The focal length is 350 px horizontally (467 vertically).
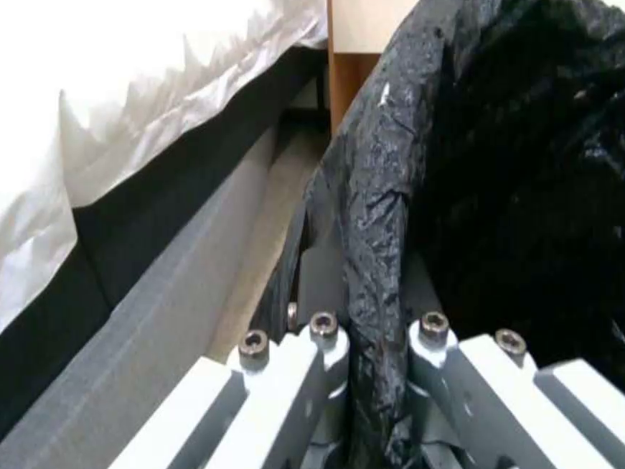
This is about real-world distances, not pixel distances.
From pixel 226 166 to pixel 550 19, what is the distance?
587mm

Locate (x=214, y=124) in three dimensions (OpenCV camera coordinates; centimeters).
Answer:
(-16.4, -13.9, 59.6)

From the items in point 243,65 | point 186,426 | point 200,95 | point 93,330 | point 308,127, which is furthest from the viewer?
point 308,127

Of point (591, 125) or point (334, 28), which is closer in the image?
point (591, 125)

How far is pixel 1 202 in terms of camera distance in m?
0.256

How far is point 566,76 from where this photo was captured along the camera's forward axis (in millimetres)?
154

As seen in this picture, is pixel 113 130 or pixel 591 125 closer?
pixel 591 125

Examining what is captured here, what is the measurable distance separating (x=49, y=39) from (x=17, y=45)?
0.026 metres

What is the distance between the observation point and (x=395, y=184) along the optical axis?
0.366 ft

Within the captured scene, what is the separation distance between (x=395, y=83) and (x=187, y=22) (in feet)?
1.313

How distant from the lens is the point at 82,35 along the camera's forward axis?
312 millimetres

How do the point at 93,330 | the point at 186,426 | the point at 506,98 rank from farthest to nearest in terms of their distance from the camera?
1. the point at 93,330
2. the point at 506,98
3. the point at 186,426

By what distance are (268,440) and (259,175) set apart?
904mm

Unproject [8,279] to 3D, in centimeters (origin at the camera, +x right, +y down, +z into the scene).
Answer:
(-23.5, 2.6, 27.4)

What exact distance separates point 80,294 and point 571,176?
450 millimetres

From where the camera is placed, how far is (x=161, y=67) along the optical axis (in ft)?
1.334

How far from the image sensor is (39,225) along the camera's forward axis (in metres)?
0.287

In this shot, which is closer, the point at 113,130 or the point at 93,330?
the point at 113,130

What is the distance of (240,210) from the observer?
2.562 ft

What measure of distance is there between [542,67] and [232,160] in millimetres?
596

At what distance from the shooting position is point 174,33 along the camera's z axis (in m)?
0.421

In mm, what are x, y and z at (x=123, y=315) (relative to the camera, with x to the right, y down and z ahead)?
(-239, 77, 447)

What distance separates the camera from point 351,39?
869 mm
